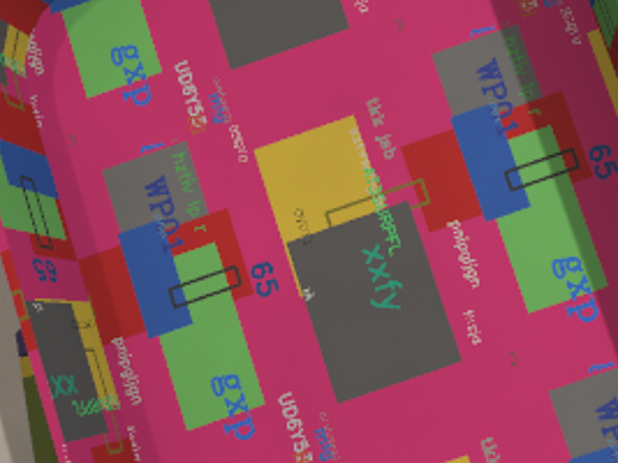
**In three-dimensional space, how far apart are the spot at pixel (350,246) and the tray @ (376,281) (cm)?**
about 1.4 centimetres

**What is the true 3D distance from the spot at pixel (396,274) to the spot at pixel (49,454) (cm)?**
about 11.9 centimetres

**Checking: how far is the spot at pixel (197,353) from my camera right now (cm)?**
about 26.3 centimetres

